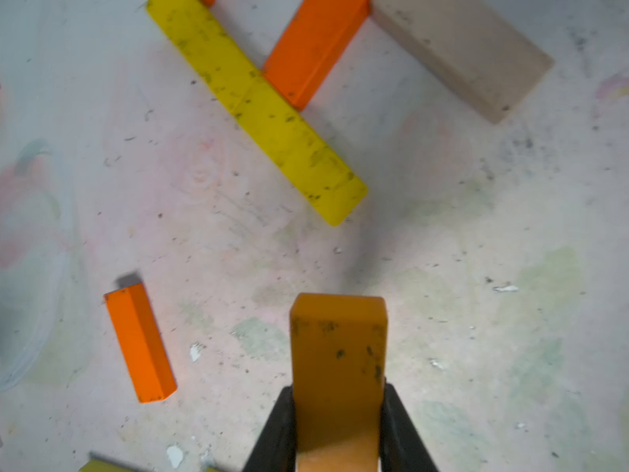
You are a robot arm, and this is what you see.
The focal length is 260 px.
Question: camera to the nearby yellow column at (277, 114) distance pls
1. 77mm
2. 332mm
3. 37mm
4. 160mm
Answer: 4

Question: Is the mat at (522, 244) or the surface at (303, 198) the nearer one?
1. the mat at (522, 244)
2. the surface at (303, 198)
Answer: 1

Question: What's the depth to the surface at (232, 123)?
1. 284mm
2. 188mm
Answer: 2

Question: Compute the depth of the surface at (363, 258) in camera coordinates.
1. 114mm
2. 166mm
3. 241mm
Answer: 2

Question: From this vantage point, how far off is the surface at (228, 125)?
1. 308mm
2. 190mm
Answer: 2

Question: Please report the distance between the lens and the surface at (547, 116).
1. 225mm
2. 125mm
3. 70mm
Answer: 2

